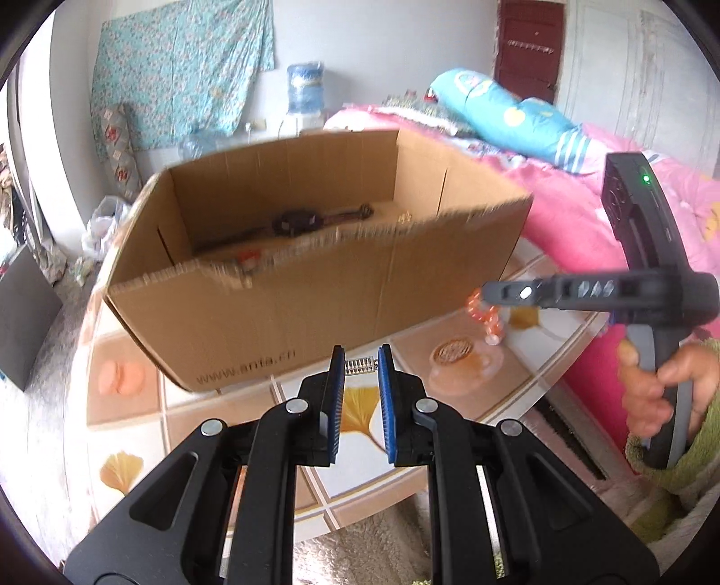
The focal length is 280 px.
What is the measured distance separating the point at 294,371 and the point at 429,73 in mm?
2687

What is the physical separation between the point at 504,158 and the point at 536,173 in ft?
0.266

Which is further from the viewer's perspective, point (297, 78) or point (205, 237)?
point (297, 78)

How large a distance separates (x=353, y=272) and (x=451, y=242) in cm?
7.1

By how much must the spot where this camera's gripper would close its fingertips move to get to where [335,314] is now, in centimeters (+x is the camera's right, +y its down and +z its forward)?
(-1.7, -1.7, 4.5)

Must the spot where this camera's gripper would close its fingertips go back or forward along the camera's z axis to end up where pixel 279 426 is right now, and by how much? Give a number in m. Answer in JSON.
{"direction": "back", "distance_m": 0.064}

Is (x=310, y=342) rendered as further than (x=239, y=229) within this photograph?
No

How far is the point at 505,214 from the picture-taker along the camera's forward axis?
0.595ft

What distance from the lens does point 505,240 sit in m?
0.207

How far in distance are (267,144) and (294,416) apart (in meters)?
0.300

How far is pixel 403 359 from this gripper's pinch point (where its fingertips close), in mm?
88

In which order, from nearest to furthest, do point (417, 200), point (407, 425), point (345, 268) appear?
point (407, 425) → point (345, 268) → point (417, 200)

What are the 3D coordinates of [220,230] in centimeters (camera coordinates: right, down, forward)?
(-17.8, -7.1, 31.1)

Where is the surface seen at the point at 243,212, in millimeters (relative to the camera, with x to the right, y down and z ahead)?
(-147, -92, 312)

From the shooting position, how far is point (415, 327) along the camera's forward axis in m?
0.232

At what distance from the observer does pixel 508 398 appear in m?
0.182

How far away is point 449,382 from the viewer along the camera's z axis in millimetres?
195

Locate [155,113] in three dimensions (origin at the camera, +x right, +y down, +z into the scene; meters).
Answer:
(-1.378, -1.157, 1.174)

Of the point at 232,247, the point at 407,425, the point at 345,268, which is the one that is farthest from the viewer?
the point at 232,247

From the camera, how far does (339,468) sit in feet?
0.484

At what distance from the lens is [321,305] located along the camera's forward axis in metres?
0.163

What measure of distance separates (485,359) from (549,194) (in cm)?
37.9

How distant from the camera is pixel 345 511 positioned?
0.126m

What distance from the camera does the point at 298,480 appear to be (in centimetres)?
13.9

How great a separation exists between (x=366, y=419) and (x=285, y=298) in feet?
0.325

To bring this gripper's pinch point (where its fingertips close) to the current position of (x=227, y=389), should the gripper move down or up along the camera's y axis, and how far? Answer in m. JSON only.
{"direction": "down", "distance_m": 0.043}
